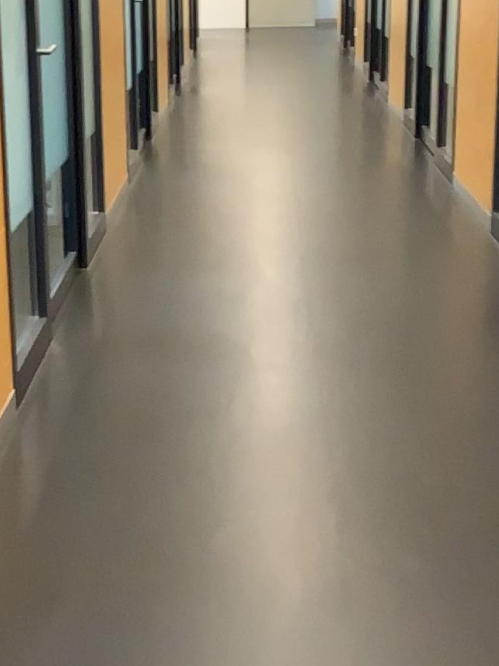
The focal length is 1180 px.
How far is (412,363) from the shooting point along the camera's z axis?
395 centimetres

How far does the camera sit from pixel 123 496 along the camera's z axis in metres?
3.04

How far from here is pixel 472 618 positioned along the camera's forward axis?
2.55m

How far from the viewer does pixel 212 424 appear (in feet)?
11.4

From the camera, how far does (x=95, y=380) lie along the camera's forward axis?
12.6 ft

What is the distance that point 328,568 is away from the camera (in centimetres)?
272

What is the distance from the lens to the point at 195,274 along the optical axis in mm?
4936

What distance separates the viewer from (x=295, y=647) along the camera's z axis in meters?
2.44

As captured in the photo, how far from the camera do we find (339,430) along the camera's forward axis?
344 centimetres
